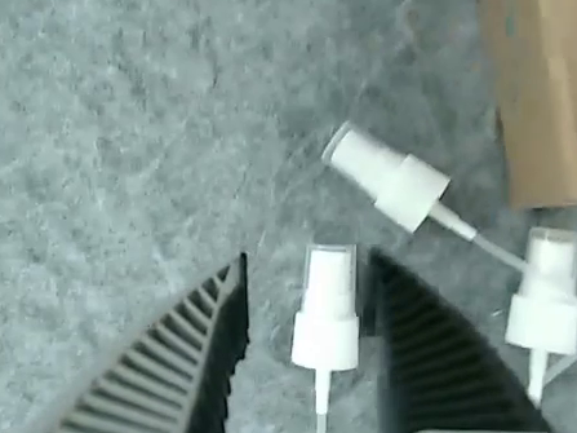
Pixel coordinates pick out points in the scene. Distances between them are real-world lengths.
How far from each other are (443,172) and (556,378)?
0.080 m

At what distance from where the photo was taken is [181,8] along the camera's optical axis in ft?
0.678

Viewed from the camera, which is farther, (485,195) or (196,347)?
(485,195)

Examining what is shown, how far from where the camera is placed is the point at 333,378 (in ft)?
0.667

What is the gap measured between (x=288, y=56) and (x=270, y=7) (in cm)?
1.8

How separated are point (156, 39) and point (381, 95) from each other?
0.082 metres

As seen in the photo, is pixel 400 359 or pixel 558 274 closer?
pixel 400 359

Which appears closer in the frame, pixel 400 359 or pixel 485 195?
pixel 400 359

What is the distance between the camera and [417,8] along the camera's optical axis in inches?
7.86

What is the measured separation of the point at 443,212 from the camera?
7.73 inches

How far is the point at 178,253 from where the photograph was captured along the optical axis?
207 mm

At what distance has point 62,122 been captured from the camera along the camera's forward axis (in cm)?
21.2

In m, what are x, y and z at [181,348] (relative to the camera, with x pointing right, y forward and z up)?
(-0.019, 0.104, -0.023)

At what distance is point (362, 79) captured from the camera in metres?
0.200

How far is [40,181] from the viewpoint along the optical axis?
0.697 feet

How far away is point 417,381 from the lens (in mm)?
94

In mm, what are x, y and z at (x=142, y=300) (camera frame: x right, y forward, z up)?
(-51, 209, -30)

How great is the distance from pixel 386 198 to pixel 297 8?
0.073m

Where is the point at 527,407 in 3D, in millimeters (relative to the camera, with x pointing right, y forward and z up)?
(36, 88, -29)

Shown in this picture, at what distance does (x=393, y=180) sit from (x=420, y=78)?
0.037 m

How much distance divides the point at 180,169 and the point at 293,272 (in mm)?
54
